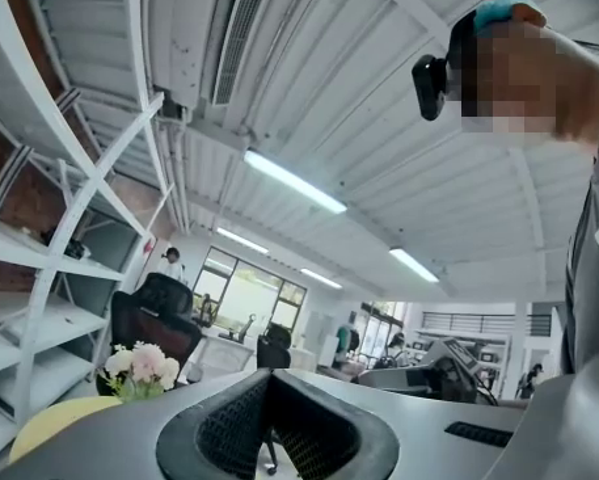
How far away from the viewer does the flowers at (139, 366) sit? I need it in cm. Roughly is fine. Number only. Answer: 25
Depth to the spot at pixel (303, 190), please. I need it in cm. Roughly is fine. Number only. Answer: 213
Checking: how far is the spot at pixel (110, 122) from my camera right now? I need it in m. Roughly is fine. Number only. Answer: 0.85
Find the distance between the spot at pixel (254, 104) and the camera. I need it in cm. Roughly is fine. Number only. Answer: 174
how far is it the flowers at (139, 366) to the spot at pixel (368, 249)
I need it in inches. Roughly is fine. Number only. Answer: 150
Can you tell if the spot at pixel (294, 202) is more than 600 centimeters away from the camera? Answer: Nope.
